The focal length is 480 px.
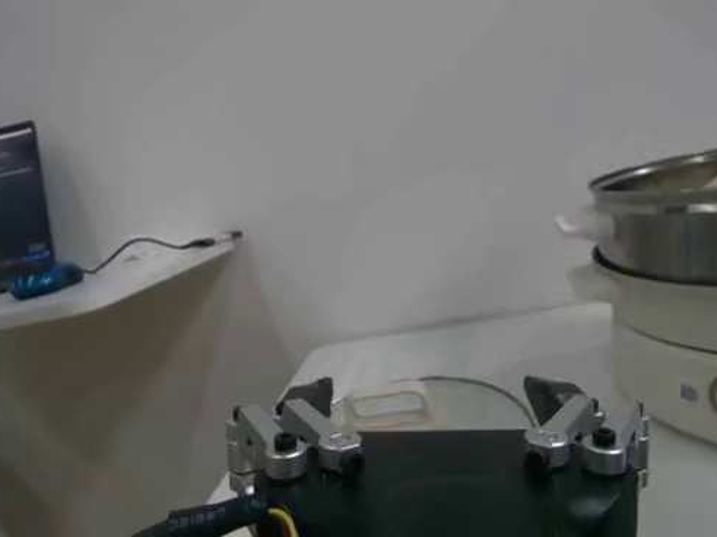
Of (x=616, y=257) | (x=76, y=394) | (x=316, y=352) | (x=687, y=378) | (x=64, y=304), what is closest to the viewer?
(x=687, y=378)

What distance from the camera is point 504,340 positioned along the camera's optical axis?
68.6 cm

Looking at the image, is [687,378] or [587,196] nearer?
[687,378]

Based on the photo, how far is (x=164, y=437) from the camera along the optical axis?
0.966m

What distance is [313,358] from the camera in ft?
2.583

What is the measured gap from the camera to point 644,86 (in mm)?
667

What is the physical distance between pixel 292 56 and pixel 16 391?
0.845 m

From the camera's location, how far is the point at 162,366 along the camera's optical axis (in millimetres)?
928

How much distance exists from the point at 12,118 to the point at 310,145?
52.0 cm

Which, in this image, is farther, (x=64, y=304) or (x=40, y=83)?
(x=40, y=83)

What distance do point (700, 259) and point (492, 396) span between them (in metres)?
0.276

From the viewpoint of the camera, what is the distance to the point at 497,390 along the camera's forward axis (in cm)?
54.7

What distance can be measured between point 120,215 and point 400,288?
0.503 m

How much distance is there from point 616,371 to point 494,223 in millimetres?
339

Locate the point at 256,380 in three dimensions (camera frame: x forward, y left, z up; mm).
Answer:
(900, 185, -205)

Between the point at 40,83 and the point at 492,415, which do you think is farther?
the point at 40,83

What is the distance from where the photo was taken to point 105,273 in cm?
70.8

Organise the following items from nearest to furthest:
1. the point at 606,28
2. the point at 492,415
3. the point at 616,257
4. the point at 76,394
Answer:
the point at 616,257, the point at 492,415, the point at 606,28, the point at 76,394

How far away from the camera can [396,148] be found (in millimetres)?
757

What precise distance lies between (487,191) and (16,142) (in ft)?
2.576

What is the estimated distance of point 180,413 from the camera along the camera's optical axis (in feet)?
3.104

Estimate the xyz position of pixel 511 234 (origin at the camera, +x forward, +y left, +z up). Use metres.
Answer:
(0.754, -0.248, 0.055)

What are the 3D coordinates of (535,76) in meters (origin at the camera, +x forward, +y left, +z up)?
(0.693, -0.264, 0.286)
